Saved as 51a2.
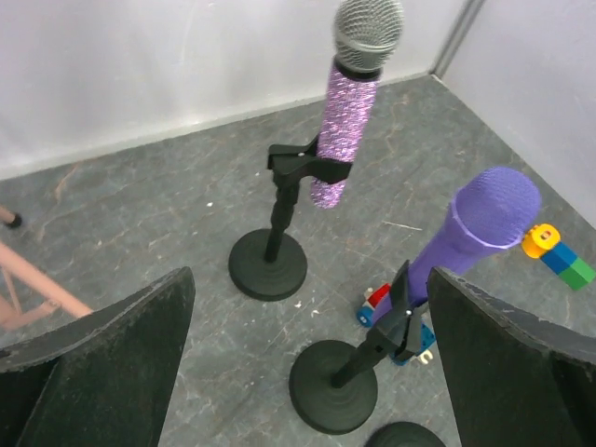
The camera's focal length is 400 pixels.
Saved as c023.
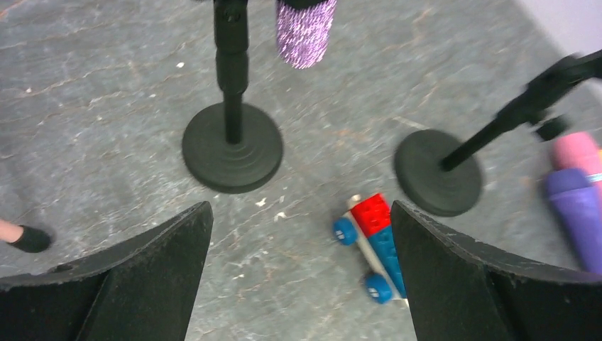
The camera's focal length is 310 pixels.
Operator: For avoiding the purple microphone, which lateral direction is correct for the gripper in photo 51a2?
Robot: left
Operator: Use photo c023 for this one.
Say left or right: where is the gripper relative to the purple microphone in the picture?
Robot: left
